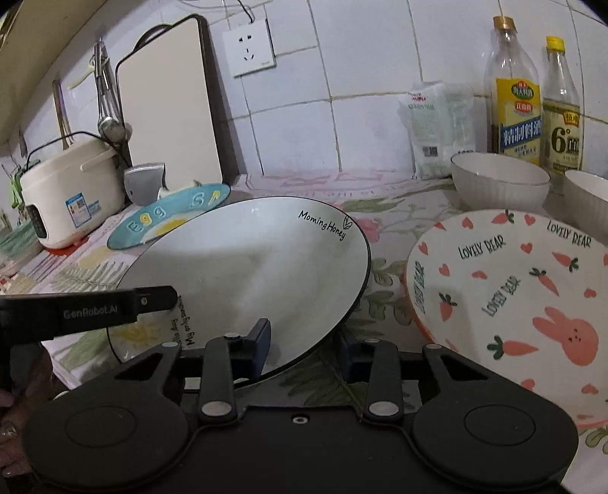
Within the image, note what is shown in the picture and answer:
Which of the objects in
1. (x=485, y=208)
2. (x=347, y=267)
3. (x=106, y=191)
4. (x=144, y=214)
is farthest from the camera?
(x=106, y=191)

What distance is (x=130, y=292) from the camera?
0.147 m

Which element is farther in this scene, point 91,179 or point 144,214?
point 91,179

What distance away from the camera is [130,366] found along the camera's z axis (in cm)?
7.2

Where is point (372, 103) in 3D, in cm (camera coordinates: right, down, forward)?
(11.6, -25.2, 38.5)

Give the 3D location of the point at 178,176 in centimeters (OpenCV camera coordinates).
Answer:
(-24.7, -17.6, 52.1)

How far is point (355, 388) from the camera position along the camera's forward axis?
0.143 metres

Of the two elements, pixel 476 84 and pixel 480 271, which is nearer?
pixel 480 271

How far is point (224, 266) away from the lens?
0.752ft

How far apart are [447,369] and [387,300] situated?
11.9 cm

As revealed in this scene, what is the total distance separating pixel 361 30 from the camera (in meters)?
0.315

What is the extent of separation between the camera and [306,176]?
47.0 cm

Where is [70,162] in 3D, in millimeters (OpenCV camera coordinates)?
(-486, -216, 428)

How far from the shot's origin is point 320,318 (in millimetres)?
152

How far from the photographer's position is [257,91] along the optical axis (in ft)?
1.409

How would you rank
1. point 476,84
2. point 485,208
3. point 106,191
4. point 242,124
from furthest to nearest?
point 106,191 > point 242,124 > point 476,84 > point 485,208

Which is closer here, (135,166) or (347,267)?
(347,267)

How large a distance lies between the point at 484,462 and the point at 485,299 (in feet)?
0.523

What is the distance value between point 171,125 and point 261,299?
0.465 meters

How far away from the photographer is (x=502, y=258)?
189 mm

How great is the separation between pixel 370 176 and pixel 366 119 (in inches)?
3.74

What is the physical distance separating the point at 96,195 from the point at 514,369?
28.88 inches

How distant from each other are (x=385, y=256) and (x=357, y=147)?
27.4cm
